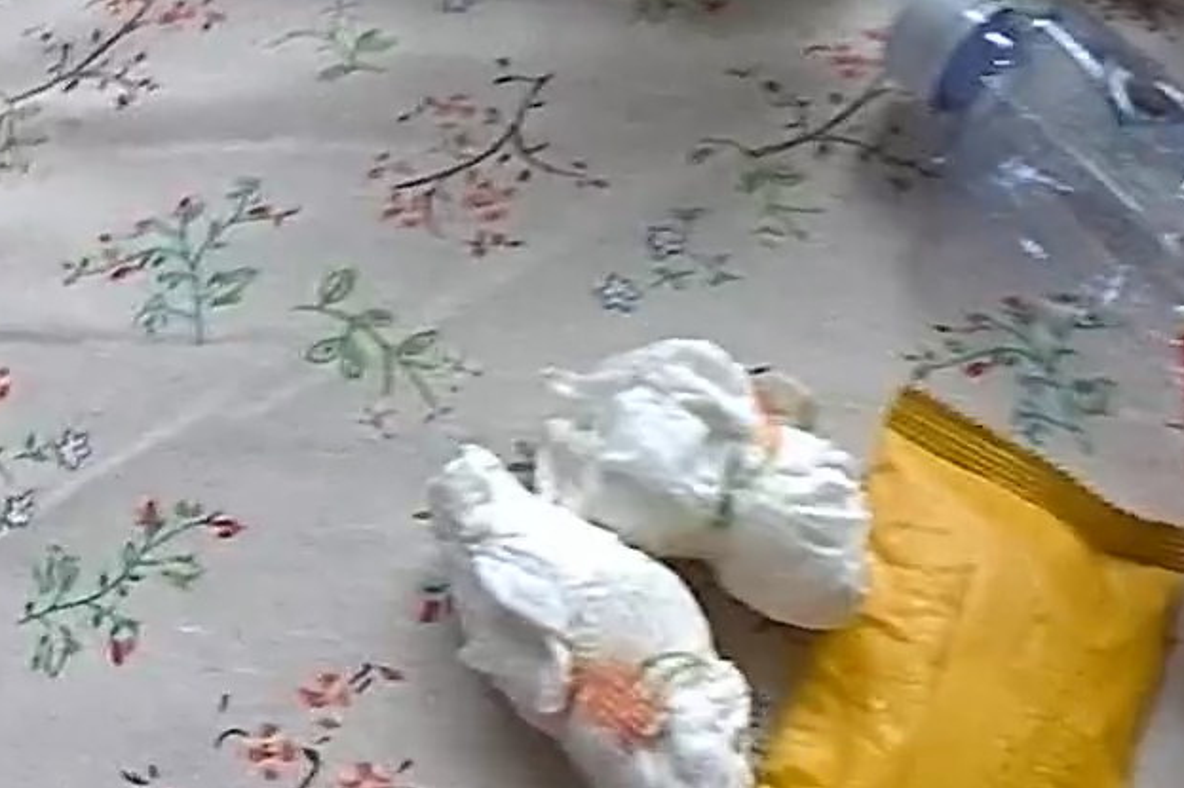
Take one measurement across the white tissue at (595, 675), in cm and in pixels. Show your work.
Actual size ≈ 3.6 cm
Opposite edges: (537, 726), (691, 594)
Size in pixels = √((691 - 537)² + (726 - 594)²) = 203 px
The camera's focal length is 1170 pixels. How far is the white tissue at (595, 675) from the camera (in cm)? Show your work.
Distance = focal length · actual size / size in pixels = 1170 · 3.6 / 203 = 20.7 cm
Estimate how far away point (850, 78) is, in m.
0.287
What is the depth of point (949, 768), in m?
0.212
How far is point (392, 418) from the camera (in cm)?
24.1
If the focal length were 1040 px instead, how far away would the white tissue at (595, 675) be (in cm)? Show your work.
Distance = focal length · actual size / size in pixels = 1040 · 3.6 / 203 = 18.4 cm
